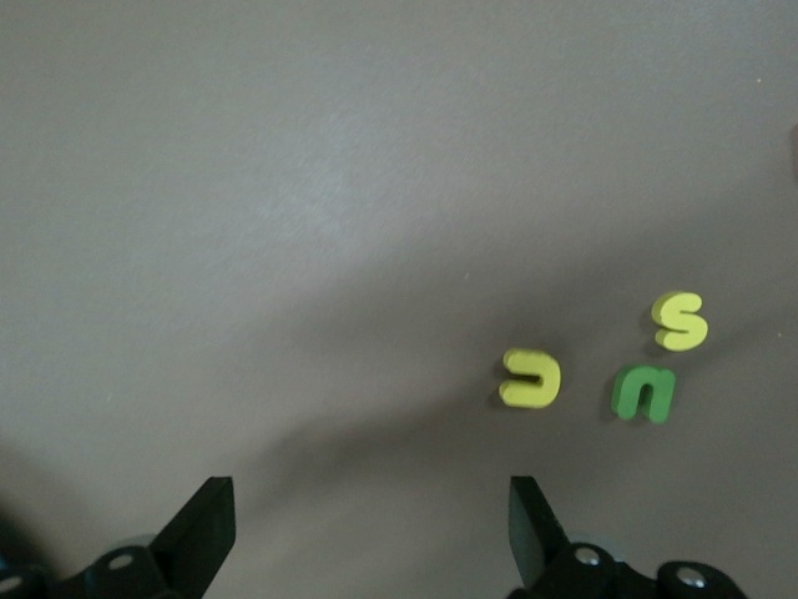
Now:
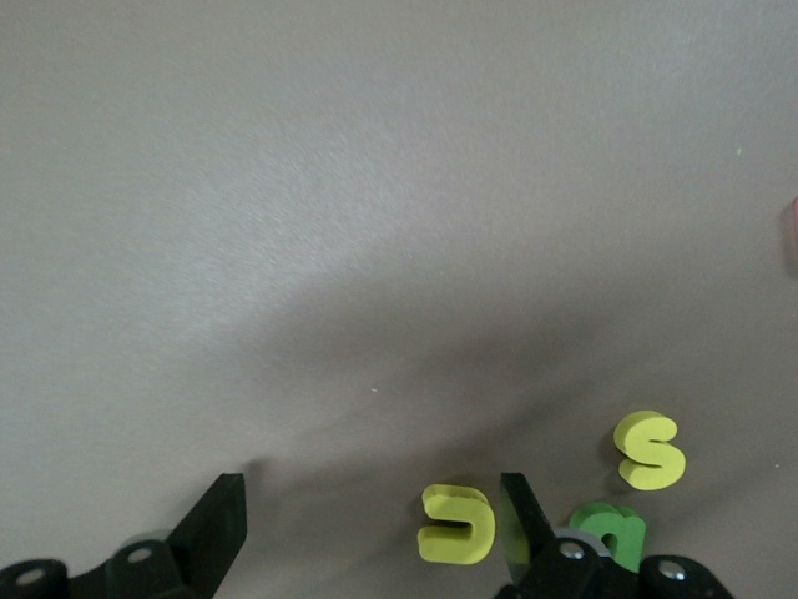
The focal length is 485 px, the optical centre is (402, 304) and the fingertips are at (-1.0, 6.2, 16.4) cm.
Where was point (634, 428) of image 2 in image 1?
[667, 302]
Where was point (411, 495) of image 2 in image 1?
[493, 358]
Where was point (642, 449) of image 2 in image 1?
[674, 319]
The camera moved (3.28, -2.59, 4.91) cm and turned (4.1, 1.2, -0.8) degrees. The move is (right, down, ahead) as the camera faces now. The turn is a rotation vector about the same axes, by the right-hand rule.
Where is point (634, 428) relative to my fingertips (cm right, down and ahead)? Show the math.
In image 1: (667, 302)
Lens distortion: small
With the camera's turn undone = (667, 302) rotated by (-4.1, -1.2, 0.8) degrees = (654, 340)
Disparity in y = 340 - 428 = -88 px
Pixels from centre = 340 - 304 = 36 px
Depth = (focal length × move down - pixels from centre × move ahead) / disparity = (485 × (-2.59) - 36 × 4.91) / (-88) = (-1256.15 - 176.76) / (-88) = -1432.91 / (-88) = 16.3 cm
Right of the camera = (x - centre x) × depth / focal length = (634 - 402) × 16.3 / 485 = 7.8 cm
Down from the camera = (y - centre y) × depth / focal length = (428 - 304) × 16.3 / 485 = 4.2 cm
From the fingertips = (right, down, depth) - fingertips = (7.8, 4.2, 16.3) - (-1.0, 6.2, 16.4) = (8.8, -2.0, -0.1) cm
Between the fingers? no
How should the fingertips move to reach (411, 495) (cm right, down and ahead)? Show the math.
In image 1: (493, 358)
Lens distortion: small
With the camera's turn undone = (493, 358) rotated by (-4.1, -1.2, 0.8) degrees = (482, 394)
Disparity in y = 394 - 495 = -101 px
Pixels from centre = 394 - 304 = 90 px
Depth = (focal length × move down - pixels from centre × move ahead) / disparity = (485 × (-2.59) - 90 × 4.91) / (-101) = (-1256.15 - 441.9) / (-101) = -1698.05 / (-101) = 16.8 cm
Right of the camera = (x - centre x) × depth / focal length = (411 - 402) × 16.8 / 485 = 0.3 cm
Down from the camera = (y - centre y) × depth / focal length = (495 - 304) × 16.8 / 485 = 6.6 cm
From the fingertips = (right, down, depth) - fingertips = (0.3, 6.6, 16.8) - (-1.0, 6.2, 16.4) = (1.3, 0.4, 0.4) cm
Between the fingers? yes
